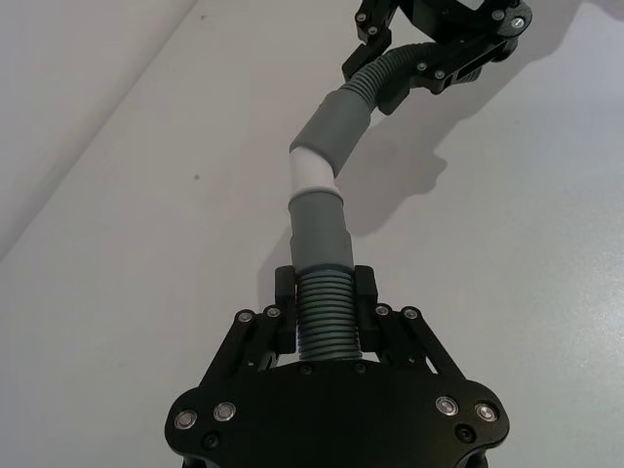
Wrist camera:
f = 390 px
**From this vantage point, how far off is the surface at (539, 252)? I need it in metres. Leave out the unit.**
0.234

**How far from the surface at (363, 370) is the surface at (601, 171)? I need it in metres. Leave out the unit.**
0.237

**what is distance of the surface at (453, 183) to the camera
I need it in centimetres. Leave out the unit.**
27.4

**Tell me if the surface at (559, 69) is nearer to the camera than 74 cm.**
yes

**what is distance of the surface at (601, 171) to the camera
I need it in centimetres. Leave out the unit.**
24.9

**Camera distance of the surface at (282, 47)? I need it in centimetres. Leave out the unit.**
42.8

